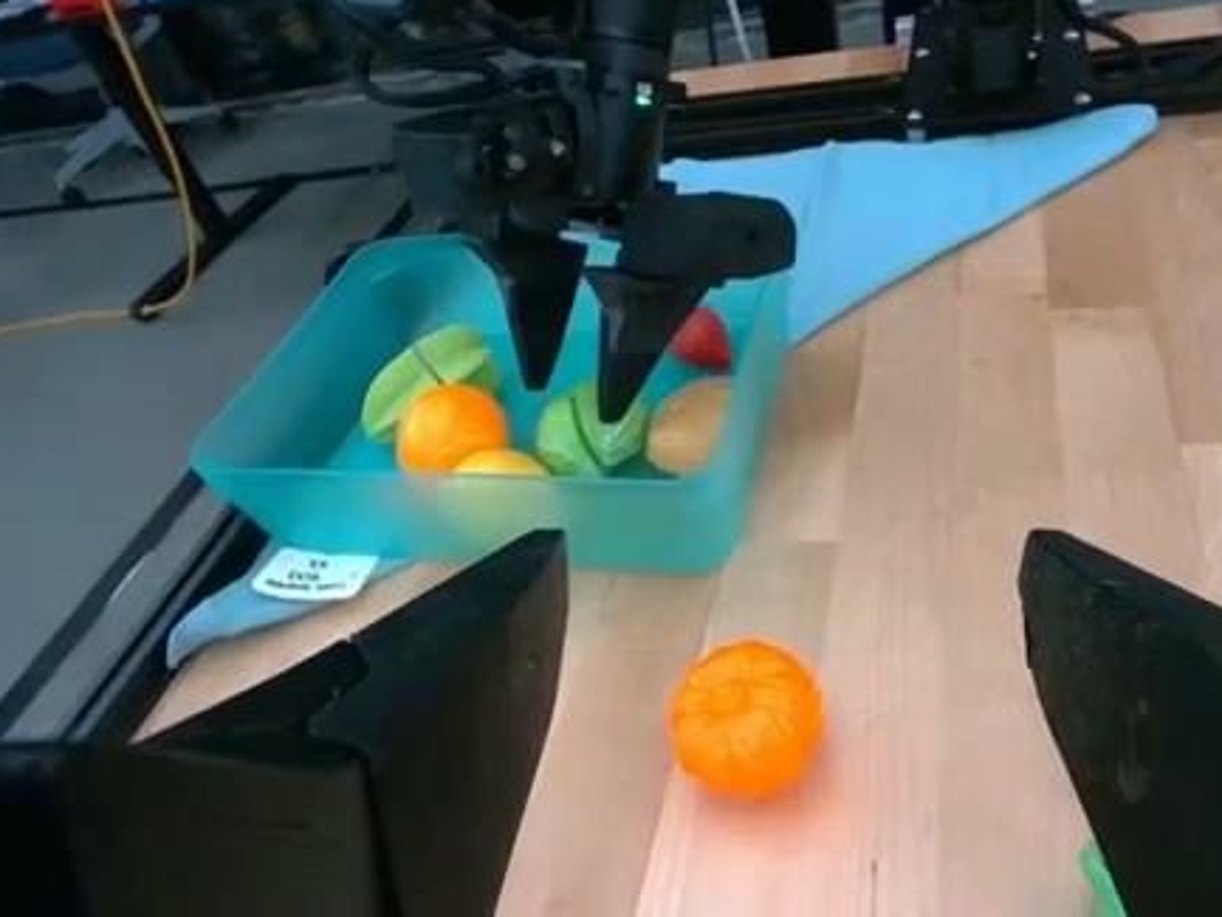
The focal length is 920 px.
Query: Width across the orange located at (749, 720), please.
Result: 4.9 centimeters.
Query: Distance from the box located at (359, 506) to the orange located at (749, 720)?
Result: 20.6 centimeters.
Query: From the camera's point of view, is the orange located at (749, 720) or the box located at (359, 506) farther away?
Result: The box.
